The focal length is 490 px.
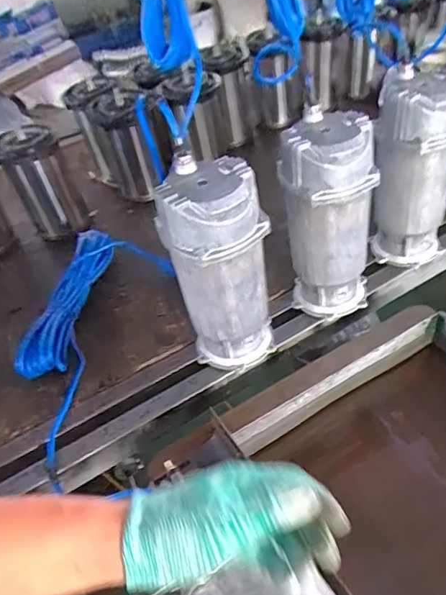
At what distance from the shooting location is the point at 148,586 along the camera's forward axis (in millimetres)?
328

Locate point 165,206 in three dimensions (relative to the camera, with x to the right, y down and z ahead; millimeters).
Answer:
(-68, -106, 637)

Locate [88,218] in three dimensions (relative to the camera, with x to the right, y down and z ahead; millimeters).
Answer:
(-310, -176, 1245)

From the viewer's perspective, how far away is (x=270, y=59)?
121.9 centimetres

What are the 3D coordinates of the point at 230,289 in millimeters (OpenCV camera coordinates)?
(12, -7, 690)

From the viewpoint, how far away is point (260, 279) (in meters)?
0.72

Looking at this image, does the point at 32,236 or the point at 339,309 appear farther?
the point at 32,236

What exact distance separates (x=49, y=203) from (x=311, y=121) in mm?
678

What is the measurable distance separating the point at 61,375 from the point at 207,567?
587 millimetres

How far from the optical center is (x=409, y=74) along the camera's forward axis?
808mm

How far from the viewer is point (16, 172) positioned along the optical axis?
111.4 centimetres

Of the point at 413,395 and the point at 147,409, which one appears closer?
the point at 147,409

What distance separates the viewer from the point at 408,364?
867 millimetres

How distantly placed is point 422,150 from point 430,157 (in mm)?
26

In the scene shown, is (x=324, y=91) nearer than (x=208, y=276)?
No

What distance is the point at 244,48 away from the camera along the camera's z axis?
4.203 ft

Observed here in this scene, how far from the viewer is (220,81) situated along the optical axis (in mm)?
1215

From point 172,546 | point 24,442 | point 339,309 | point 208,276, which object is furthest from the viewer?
point 339,309

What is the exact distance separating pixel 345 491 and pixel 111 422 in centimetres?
39.7

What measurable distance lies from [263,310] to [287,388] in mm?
127

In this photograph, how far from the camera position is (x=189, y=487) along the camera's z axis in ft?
1.11

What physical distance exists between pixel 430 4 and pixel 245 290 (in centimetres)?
123.7

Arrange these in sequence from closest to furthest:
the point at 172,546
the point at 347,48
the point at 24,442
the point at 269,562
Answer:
the point at 172,546 < the point at 269,562 < the point at 24,442 < the point at 347,48
